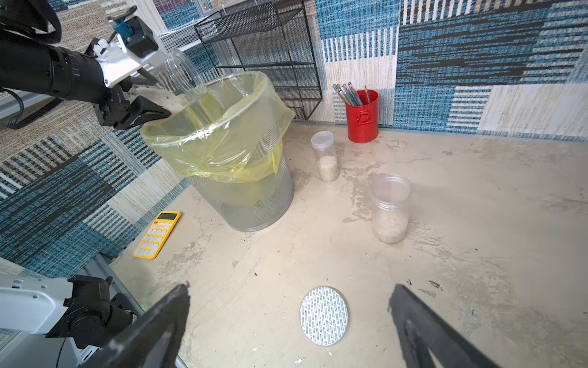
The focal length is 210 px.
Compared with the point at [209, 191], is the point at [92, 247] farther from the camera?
yep
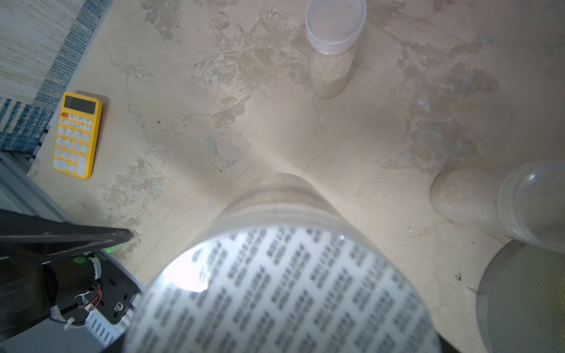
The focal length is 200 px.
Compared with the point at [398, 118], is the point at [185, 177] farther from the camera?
yep
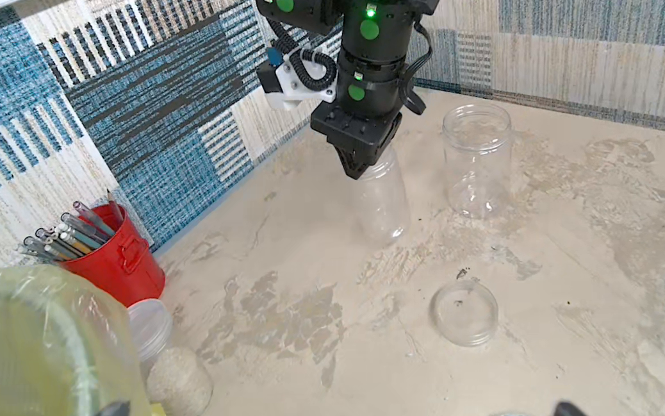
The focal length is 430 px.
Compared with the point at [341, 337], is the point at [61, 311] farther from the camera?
nope
